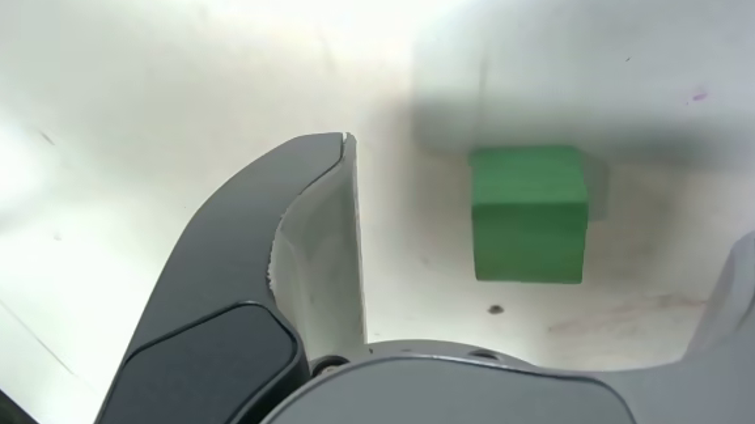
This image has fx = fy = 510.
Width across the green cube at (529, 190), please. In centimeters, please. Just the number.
3.9
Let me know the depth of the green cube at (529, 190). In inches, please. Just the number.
7.3
